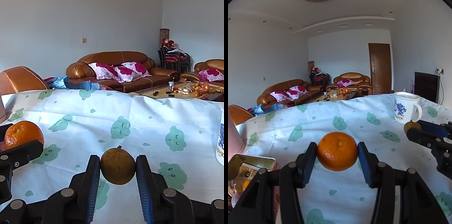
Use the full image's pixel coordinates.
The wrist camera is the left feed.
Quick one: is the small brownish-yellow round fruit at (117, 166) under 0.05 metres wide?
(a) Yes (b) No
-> (a)
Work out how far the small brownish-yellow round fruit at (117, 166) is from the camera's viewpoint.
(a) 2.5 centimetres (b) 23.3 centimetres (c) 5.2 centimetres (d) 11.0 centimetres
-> (d)
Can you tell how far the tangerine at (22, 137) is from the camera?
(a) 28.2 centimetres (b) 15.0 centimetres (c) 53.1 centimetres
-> (b)
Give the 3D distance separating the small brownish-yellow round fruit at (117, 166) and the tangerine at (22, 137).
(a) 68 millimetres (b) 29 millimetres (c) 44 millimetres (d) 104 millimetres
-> (d)
